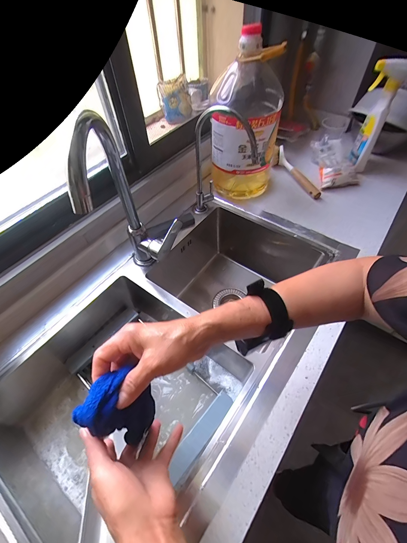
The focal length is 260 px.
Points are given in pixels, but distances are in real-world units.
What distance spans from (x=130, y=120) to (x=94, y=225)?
0.781 ft

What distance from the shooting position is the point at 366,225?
2.402ft

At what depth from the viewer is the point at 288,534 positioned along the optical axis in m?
0.917

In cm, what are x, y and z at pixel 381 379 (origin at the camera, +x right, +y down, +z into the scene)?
(81.0, 49.1, 118.1)

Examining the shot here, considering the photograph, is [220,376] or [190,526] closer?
[190,526]

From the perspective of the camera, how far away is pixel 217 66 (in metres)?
1.022

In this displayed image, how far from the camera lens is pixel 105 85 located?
50.8 centimetres

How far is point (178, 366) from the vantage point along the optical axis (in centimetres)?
26.7

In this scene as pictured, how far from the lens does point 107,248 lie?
0.737 meters

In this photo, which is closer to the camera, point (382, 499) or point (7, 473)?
point (382, 499)

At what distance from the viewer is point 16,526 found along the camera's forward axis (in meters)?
0.354

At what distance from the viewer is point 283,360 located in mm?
619

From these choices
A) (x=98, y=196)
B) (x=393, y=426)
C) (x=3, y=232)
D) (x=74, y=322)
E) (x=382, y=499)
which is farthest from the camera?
(x=74, y=322)

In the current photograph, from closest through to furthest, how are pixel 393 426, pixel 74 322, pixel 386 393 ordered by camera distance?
pixel 393 426, pixel 74 322, pixel 386 393

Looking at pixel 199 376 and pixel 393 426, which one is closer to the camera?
pixel 393 426

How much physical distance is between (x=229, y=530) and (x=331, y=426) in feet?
3.369

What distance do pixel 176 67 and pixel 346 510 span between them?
1.186m

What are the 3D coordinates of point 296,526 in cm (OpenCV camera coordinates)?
(33.2, 91.0, 92.4)

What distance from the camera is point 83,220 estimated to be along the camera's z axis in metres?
0.560

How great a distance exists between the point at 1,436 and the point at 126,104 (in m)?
0.683

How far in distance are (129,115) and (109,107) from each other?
0.042 metres

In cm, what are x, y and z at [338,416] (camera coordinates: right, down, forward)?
(60.6, 64.8, 116.1)

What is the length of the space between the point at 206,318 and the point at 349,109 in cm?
104.8
